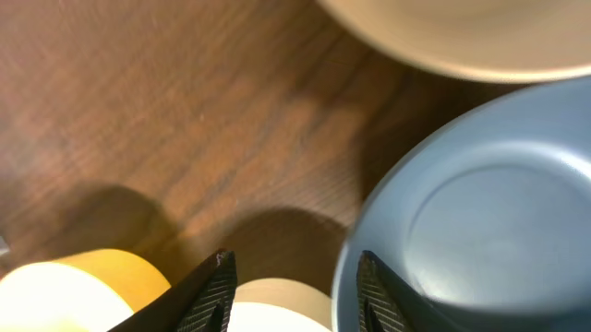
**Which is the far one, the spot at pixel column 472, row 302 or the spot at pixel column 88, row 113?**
the spot at pixel column 88, row 113

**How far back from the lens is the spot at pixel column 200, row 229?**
195 mm

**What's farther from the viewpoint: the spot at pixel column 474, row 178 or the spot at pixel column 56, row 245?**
the spot at pixel column 56, row 245

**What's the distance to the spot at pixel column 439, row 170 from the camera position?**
154 mm

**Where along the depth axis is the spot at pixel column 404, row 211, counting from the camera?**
159 mm

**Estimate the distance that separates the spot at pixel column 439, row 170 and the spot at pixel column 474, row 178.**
20 mm

